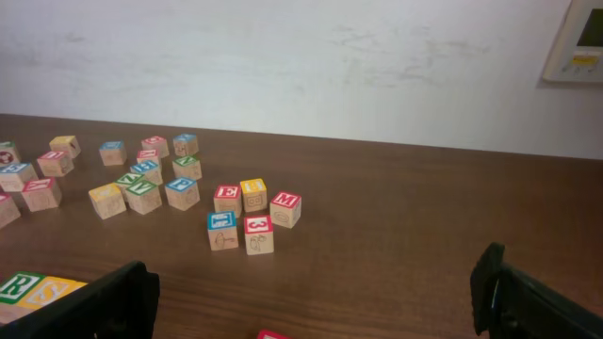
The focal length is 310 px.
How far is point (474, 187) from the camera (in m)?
0.482
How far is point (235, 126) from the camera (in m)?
0.652
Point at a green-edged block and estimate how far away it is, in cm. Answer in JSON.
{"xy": [24, 281], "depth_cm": 26.4}
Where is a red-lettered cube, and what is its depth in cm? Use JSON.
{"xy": [227, 197], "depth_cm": 38.6}
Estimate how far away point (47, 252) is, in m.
0.332
